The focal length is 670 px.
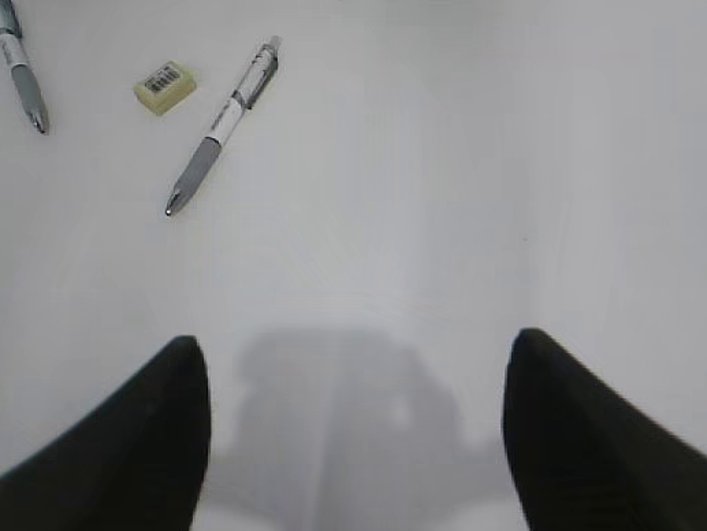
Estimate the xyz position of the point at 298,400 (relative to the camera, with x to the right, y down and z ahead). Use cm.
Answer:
(-2.7, 6.7, 33.6)

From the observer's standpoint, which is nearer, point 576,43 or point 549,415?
point 549,415

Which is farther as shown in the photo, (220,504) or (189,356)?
(220,504)

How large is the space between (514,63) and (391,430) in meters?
0.251

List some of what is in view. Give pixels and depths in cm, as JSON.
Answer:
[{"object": "eraser", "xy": [162, 88], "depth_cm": 41.3}, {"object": "pen", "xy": [224, 123], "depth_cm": 40.3}]

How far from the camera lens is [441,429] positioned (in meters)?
0.328

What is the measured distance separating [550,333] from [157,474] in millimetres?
285

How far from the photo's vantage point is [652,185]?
389 mm

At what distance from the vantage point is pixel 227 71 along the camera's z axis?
43.2 cm

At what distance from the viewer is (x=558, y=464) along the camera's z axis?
0.315 feet

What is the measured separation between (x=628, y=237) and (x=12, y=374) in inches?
13.12

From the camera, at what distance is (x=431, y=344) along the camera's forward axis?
347 millimetres

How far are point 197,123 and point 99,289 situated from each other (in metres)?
0.118

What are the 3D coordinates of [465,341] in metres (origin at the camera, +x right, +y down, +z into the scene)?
(0.058, 0.039, 0.347)

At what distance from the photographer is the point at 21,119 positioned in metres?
0.417

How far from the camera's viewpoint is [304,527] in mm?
310

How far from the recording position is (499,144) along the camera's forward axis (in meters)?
0.404

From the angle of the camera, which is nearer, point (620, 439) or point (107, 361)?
point (620, 439)
